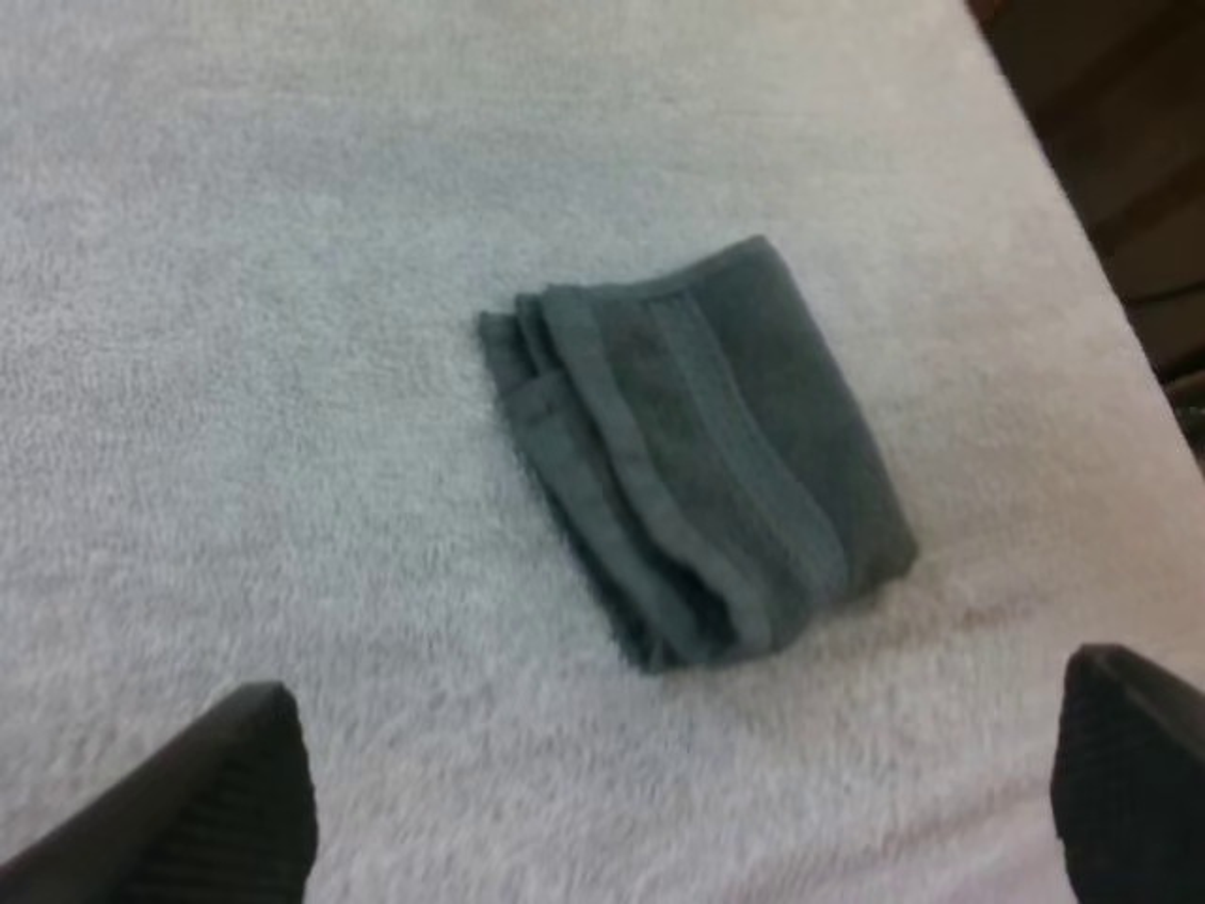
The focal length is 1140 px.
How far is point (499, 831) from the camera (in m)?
0.338
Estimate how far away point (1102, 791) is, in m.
0.089
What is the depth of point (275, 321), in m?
0.371
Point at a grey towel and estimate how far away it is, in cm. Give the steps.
Location: (680, 405)
Endpoints: (617, 287), (796, 635)
Size in the image = √((796 − 617)² + (635 − 287)²) = 391 px
Actual size ≈ 15.1 cm
Distance from the camera = focal length × actual size ÷ size in the image = 1140 × 15.1 ÷ 391 = 44.0 cm
